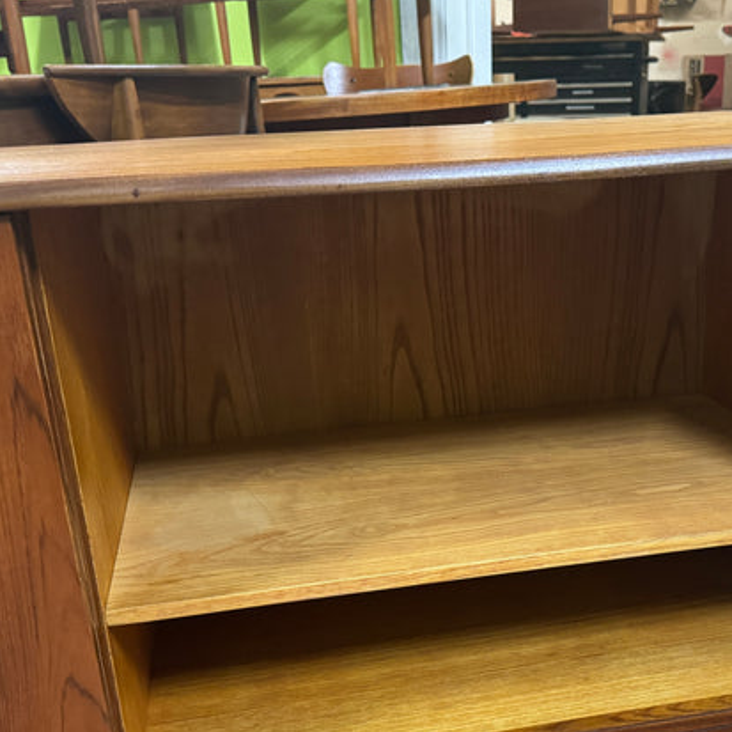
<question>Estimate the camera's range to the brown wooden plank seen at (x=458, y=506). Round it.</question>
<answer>4 ft</answer>
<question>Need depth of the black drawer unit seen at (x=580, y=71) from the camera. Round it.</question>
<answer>16 ft</answer>
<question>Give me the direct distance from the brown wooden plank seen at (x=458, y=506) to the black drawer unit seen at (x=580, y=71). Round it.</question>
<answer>13 ft</answer>
